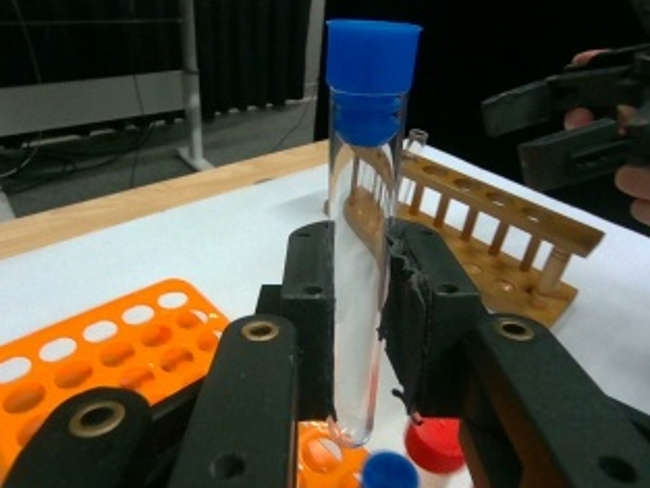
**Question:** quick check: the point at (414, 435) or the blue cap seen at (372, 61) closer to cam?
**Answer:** the blue cap seen at (372, 61)

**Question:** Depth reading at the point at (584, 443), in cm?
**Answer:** 5.1 centimetres

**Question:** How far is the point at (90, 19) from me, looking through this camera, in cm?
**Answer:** 169.8 centimetres

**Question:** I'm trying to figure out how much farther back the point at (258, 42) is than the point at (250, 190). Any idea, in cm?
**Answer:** 189.5 centimetres

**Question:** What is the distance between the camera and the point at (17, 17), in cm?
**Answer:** 151.7 centimetres

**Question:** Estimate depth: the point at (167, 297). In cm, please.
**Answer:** 34.8 centimetres

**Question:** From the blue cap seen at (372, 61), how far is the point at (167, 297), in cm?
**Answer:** 31.6 centimetres

